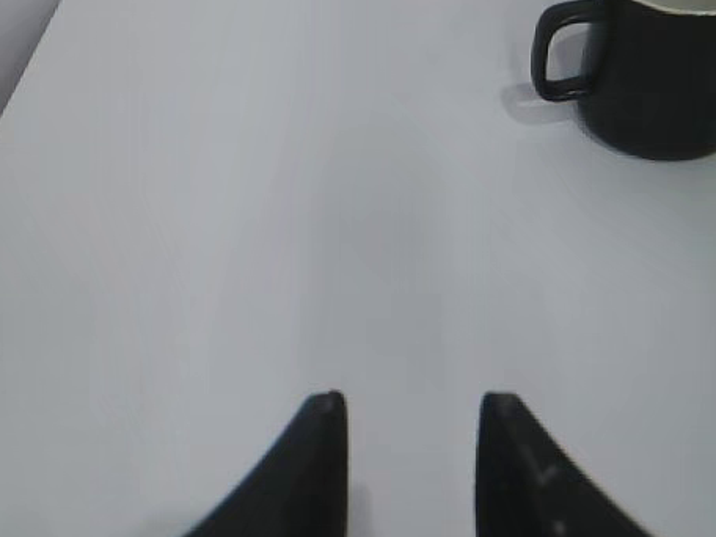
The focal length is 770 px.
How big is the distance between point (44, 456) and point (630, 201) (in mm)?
287

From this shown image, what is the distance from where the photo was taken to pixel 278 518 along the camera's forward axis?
83mm

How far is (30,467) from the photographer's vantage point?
32.3 cm

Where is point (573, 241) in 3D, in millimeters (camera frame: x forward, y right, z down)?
(363, 103, -13)

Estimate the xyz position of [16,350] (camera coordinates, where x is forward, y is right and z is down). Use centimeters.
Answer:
(36.2, -15.5, 3.7)

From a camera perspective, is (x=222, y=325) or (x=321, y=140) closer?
(x=222, y=325)

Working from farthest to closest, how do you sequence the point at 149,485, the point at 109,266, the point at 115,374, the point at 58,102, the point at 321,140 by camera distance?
the point at 58,102 > the point at 321,140 > the point at 109,266 > the point at 115,374 > the point at 149,485

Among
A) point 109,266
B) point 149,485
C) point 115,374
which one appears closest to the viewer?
point 149,485

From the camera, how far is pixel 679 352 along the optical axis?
0.318m

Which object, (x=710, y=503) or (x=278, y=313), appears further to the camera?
(x=278, y=313)

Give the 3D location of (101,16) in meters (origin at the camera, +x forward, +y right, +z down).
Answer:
(0.545, -0.179, -0.176)

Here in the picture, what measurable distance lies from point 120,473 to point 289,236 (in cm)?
13.5

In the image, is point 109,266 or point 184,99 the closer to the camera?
point 109,266

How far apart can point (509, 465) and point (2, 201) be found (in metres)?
0.400

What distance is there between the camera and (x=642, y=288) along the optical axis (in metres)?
0.341

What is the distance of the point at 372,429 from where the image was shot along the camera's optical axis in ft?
1.028

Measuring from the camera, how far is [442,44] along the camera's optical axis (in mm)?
480

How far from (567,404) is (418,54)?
0.838 feet

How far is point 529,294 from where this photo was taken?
347 mm

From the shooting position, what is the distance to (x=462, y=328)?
0.339 meters

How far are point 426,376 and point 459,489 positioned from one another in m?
0.051

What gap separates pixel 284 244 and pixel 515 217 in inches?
4.53

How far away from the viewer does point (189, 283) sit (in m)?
0.376
